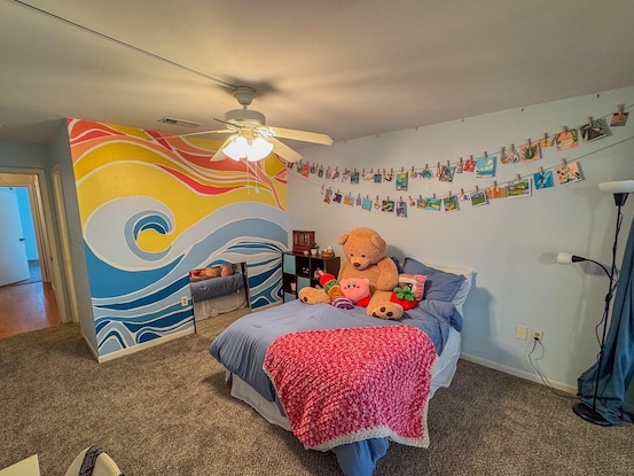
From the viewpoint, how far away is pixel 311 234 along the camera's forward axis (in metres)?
4.01

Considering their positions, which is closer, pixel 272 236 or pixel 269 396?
pixel 269 396

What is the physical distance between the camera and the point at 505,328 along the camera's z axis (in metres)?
2.65

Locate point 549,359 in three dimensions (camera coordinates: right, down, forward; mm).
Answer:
(1890, 996, 2443)

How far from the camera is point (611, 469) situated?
65.5 inches

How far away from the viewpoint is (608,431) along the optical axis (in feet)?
6.38

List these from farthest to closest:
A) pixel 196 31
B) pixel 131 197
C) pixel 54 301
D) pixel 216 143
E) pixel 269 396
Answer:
1. pixel 54 301
2. pixel 216 143
3. pixel 131 197
4. pixel 269 396
5. pixel 196 31

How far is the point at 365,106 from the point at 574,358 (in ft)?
8.34

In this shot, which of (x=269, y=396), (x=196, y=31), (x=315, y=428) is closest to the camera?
(x=196, y=31)

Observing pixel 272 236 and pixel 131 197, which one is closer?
pixel 131 197

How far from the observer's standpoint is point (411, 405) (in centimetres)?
187

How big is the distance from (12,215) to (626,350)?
30.3ft

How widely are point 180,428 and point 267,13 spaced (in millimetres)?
2423

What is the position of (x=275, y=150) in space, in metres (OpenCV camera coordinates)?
(-0.31, -0.63, 2.24)

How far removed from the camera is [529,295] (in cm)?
251

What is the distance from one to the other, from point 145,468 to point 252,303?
8.16ft

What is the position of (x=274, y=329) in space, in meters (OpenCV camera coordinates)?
(-0.31, 0.67, 2.16)

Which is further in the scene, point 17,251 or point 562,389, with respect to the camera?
point 17,251

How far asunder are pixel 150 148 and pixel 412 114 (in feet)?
8.38

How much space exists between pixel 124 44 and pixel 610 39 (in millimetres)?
2246

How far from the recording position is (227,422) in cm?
204

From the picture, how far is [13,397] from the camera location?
2.31m

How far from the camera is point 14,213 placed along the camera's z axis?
6130 mm
